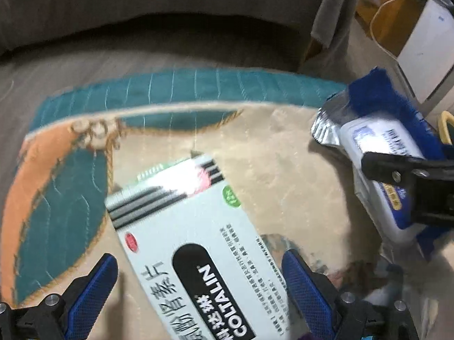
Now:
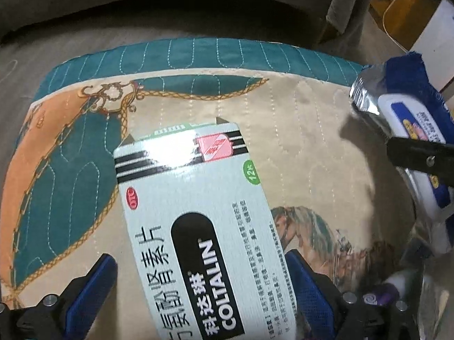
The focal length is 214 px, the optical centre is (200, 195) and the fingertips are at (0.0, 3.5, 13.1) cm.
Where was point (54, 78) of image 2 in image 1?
[46, 111]
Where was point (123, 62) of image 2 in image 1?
[108, 98]
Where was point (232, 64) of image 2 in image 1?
[208, 98]
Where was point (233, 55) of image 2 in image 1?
[210, 88]
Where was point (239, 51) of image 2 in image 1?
[216, 83]
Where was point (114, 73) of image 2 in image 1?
[100, 109]
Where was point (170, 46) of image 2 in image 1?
[151, 81]
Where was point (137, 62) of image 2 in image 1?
[121, 98]
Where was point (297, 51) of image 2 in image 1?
[273, 77]
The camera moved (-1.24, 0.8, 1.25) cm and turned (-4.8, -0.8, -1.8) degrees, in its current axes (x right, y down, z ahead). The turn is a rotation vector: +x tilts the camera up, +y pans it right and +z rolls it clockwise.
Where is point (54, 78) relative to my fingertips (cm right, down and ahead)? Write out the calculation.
Same point in image 1: (46, 111)
Lens distortion: too large to triangulate
Depth by eye ≈ 14.2 cm
Right of the camera ≈ -13.7 cm
Down from the camera ≈ -11.0 cm
Offset = (right, down, depth) - fingertips = (-13.7, -11.0, 14.2) - (0.0, 3.5, 13.1) = (-13.7, -14.5, 1.1) cm
Is that point where the fingertips would close? no
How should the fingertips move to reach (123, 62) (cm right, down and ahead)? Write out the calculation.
Same point in image 1: (108, 98)
Lens distortion: significant, but it mostly cancels in the depth
Without the rotation = (108, 98) rotated by (4.8, 0.8, 1.8) degrees = (111, 73)
Disparity in x = 111 - 123 = -12 px
Pixels from centre = 111 - 200 = -89 px
Depth = (focal length * move right - pixels from centre * move ahead) / disparity = (214 * (-1.24) - (-89) * 1.25) / (-12) = (-265.36 - (-111.25)) / (-12) = -154.11 / (-12) = 12.8 cm
Right of the camera ≈ -5.8 cm
Down from the camera ≈ -9.9 cm
Offset = (right, down, depth) - fingertips = (-5.8, -9.9, 12.8) - (0.0, 3.5, 13.1) = (-5.8, -13.4, -0.3) cm
Is that point where the fingertips would close? no
